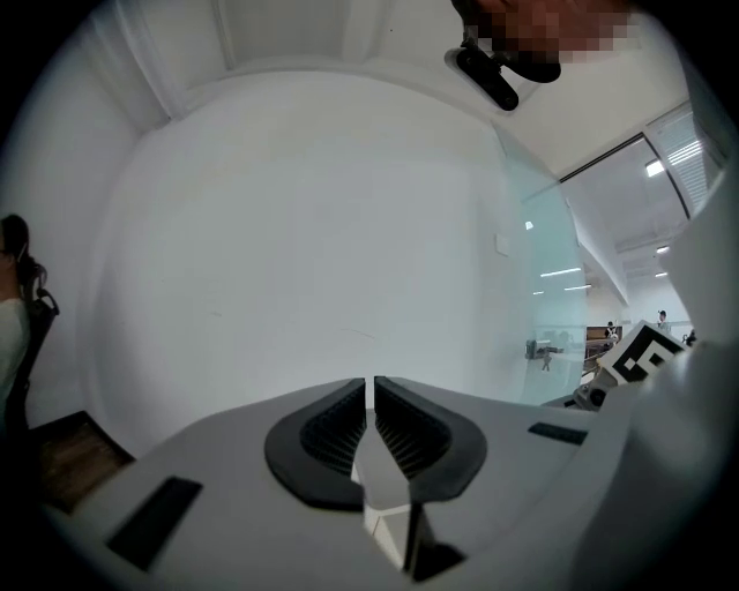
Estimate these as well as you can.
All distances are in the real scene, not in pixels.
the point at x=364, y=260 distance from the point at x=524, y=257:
792 millimetres
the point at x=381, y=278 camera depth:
545 millimetres
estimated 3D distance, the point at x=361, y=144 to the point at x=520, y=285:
933 millimetres
